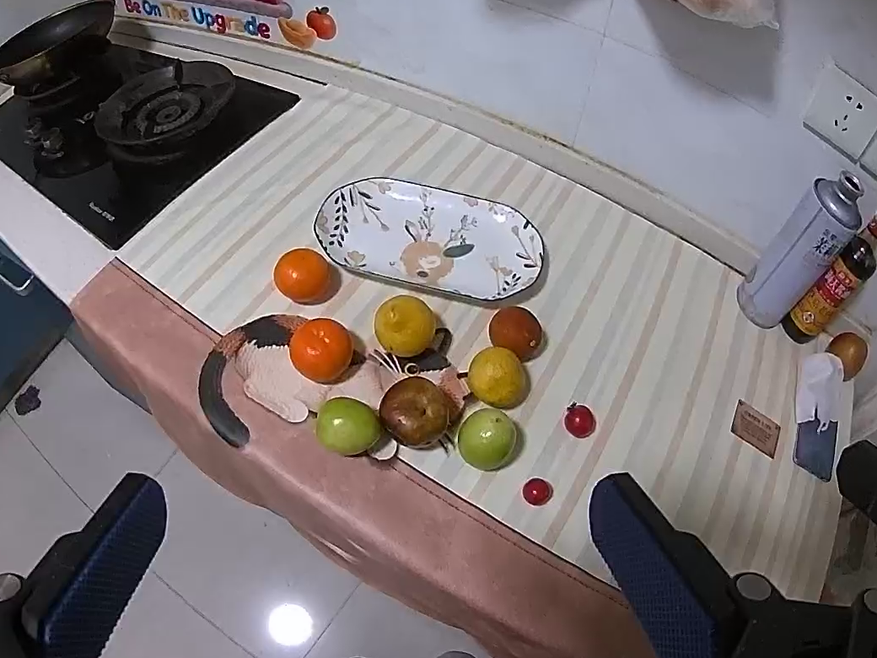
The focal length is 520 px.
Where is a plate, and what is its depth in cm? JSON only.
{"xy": [428, 240], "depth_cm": 61.7}
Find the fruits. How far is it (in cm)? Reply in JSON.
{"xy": [417, 414], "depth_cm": 45.1}
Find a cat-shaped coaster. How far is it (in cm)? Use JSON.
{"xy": [263, 376], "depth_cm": 53.1}
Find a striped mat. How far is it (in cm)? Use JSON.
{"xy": [624, 291], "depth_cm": 58.4}
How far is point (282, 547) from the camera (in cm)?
113.9
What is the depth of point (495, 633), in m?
0.444
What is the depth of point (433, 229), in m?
0.626
